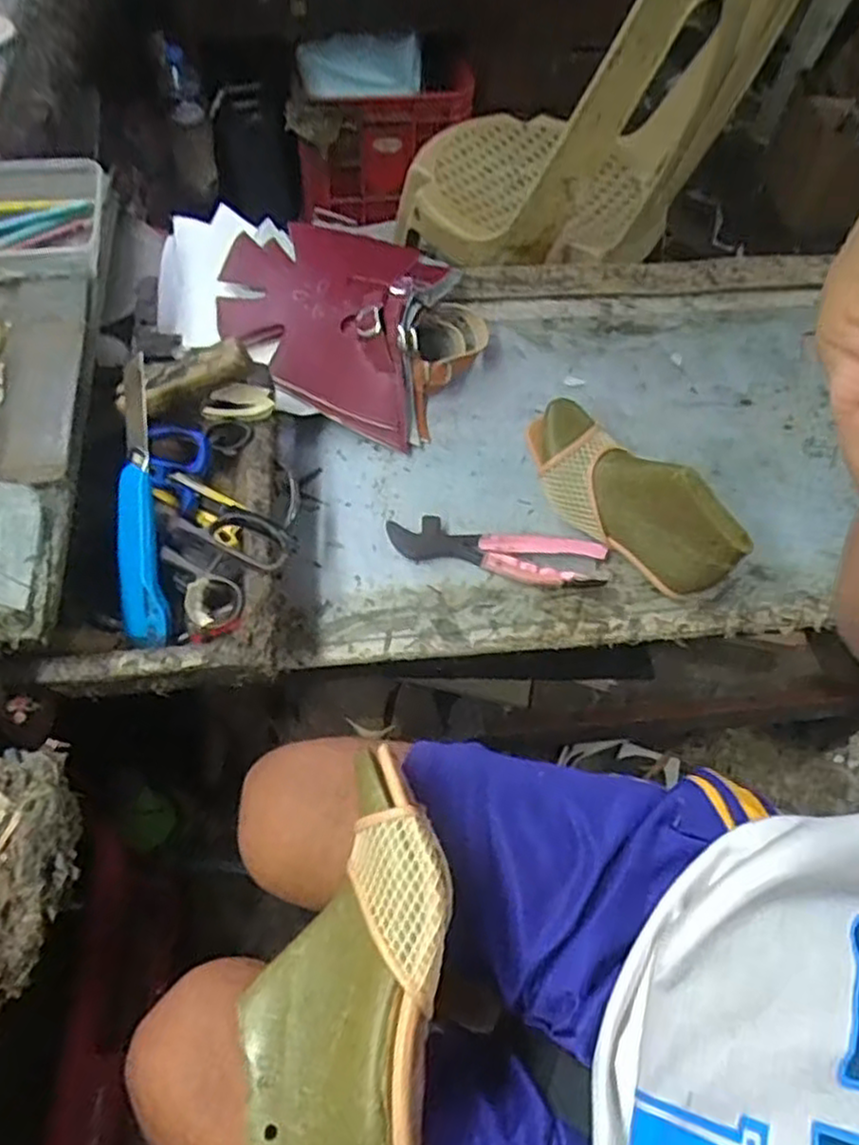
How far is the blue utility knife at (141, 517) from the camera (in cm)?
57.4
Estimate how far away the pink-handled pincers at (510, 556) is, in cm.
68.6
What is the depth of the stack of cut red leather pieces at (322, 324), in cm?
78.7
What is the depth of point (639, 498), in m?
0.635
